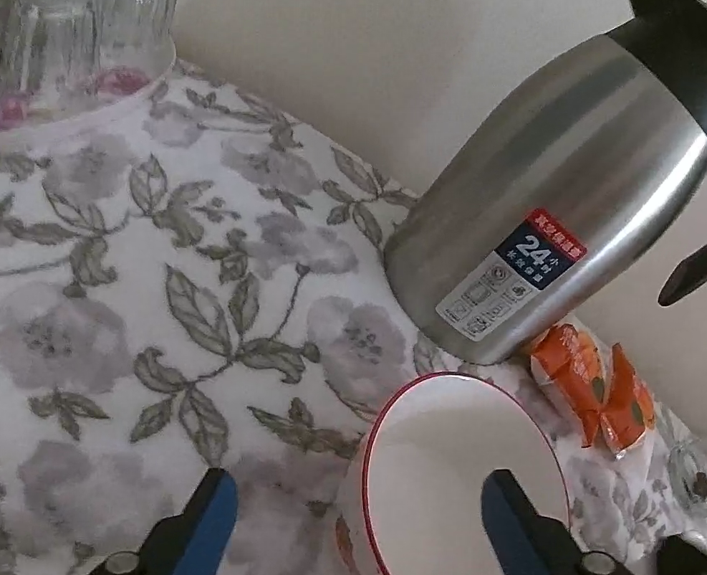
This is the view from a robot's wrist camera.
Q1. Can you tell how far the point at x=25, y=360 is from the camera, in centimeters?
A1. Approx. 15.6 cm.

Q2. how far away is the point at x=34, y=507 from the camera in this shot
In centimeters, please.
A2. Approx. 12.2 cm.

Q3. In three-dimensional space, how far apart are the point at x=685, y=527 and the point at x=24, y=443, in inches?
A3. Approx. 21.3 in.

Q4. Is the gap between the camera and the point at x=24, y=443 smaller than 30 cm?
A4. Yes.

